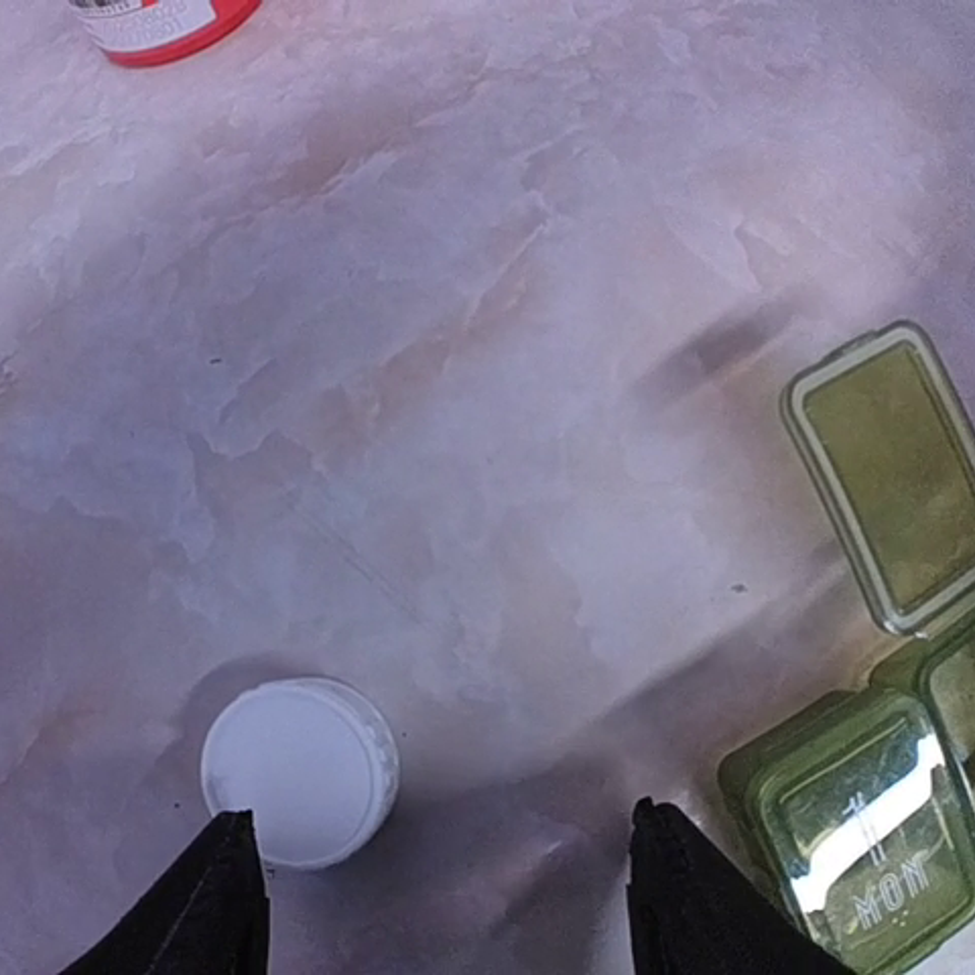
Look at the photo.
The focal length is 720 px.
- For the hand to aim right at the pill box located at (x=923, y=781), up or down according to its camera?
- Up from the camera's view.
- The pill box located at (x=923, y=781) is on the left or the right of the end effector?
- Right!
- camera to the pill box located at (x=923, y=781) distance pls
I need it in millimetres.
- Approximately 75 millimeters.
